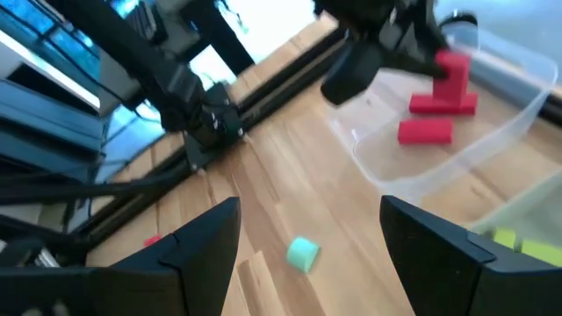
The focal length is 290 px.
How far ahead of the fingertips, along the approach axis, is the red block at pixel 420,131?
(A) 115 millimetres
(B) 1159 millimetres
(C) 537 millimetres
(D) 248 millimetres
(D) 248 millimetres
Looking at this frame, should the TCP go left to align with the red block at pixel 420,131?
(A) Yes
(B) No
(B) No
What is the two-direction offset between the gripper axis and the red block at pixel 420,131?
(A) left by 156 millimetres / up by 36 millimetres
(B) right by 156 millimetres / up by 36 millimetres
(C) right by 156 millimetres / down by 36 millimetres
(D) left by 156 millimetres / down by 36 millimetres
(C) right by 156 millimetres / down by 36 millimetres
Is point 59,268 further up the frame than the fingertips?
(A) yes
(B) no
(B) no
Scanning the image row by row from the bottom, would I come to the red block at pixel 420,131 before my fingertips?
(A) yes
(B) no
(B) no
